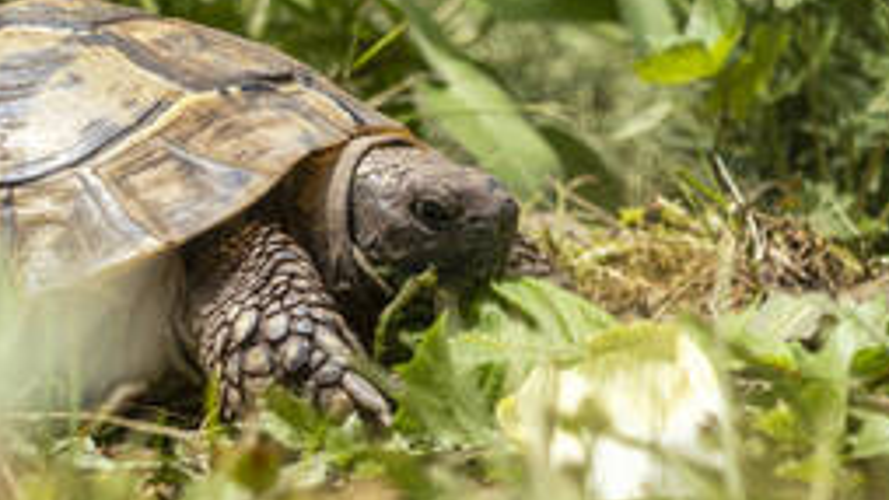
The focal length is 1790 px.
Input: What's the camera depth reading for the broad green leaf at (491, 354), in inches? Use a full sentence.
Output: The depth of the broad green leaf at (491, 354) is 16 inches.
Input: Determine whether the surface at (866, 424) is positioned farther from the camera than the surface at (425, 236).
Output: No
Input: Tell me the distance between the camera and the surface at (215, 291). Report lengths in inches. Use a full sentence.
Output: The range from the camera to the surface at (215, 291) is 19 inches.
Input: So how far away from us is the surface at (236, 127) in this picture, in inches? Use a full sentence.
Output: From the viewpoint of this photo, the surface at (236, 127) is 19 inches away.
Input: Estimate the distance that separates the surface at (425, 236) and the surface at (866, 424). Report lengths in inches. Use a full sentence.
Output: Going straight from the surface at (425, 236) to the surface at (866, 424) covers 6 inches.
